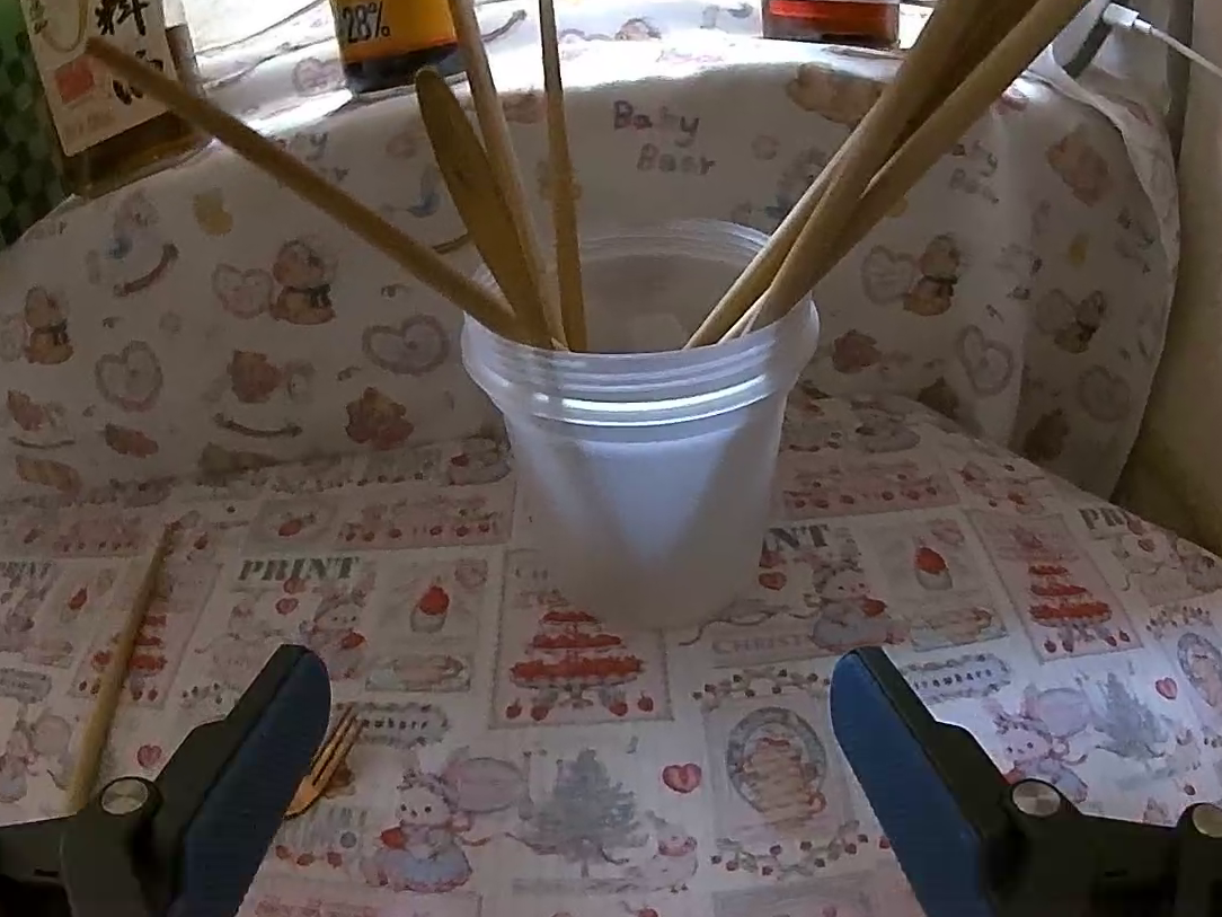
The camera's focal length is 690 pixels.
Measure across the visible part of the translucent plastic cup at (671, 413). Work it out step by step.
Real span ≈ 12.5 cm
Opposite edges: (599, 235), (742, 589)
Apparent span = √((742 - 599)² + (589 - 235)²) = 382 px
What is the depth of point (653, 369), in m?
0.150
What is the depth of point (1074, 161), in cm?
21.8
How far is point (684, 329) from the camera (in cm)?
23.3
